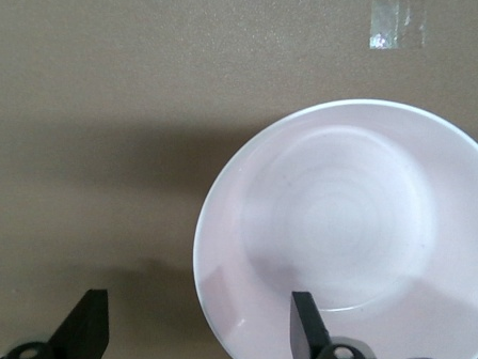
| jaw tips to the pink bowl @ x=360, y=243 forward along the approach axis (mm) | 32 |
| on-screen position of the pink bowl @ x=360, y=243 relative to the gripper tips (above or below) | above |
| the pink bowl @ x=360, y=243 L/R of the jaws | right |
